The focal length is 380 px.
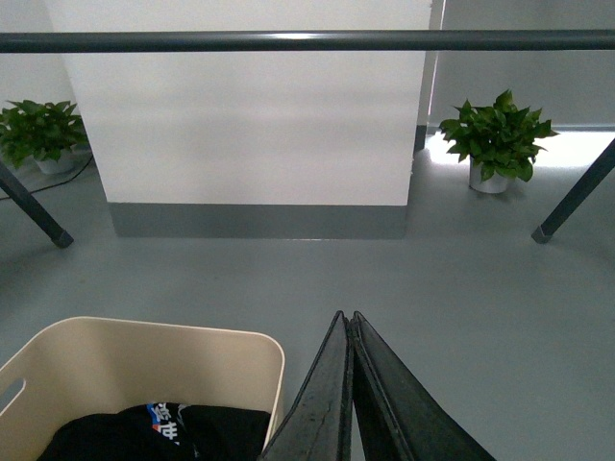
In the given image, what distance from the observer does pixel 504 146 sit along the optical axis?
4.461 feet

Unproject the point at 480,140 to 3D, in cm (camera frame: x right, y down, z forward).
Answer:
(63.3, -34.5, 139.2)

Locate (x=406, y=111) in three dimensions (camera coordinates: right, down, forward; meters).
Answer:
(0.257, -0.320, 0.990)

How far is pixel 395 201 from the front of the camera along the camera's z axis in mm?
1144

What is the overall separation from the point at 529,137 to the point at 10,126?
2.188 meters

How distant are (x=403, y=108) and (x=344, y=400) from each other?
3.306 ft

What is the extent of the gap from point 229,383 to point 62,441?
0.248 meters

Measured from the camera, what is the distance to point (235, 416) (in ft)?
1.984

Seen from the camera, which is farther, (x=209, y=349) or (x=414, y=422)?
(x=209, y=349)

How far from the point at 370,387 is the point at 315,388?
1.1cm

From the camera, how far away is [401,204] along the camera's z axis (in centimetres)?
114.8

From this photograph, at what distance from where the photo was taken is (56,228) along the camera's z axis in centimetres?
115.8

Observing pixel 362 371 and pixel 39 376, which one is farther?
pixel 39 376

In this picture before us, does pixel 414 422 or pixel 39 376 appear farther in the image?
pixel 39 376

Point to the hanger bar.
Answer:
(308,40)

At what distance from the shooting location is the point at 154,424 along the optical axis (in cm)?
60.9

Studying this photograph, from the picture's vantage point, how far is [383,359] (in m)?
0.079

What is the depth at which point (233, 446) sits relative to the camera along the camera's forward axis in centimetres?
55.7
